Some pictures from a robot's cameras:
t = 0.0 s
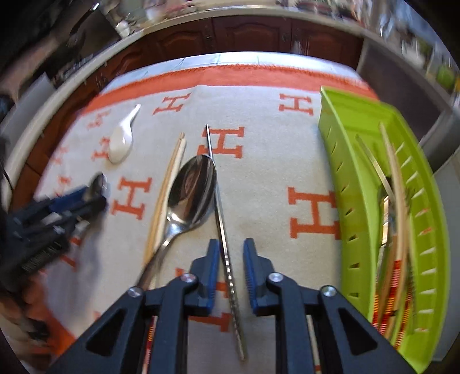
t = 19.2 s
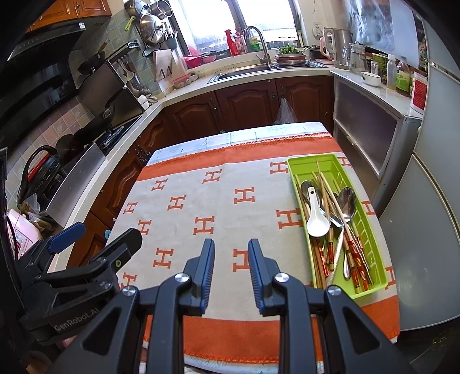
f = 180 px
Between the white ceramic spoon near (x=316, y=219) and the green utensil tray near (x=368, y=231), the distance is 9.9 cm.
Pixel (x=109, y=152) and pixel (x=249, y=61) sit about 125.4 cm from each other.
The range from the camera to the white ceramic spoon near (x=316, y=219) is 28.1 cm.
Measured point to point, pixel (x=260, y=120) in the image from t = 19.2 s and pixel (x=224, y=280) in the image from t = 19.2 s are 101.6 cm apart.
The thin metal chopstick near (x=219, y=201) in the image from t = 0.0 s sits 14.7 cm from the camera.
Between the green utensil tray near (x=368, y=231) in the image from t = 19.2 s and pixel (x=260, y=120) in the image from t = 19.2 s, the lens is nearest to the green utensil tray near (x=368, y=231) in the image from t = 19.2 s.
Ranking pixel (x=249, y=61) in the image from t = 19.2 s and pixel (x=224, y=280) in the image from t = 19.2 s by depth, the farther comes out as pixel (x=249, y=61) in the image from t = 19.2 s.
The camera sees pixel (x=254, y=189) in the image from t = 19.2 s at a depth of 39.5 cm.
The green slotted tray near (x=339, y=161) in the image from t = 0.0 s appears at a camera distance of 12.6 cm.
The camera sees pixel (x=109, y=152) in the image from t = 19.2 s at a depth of 63.1 cm.
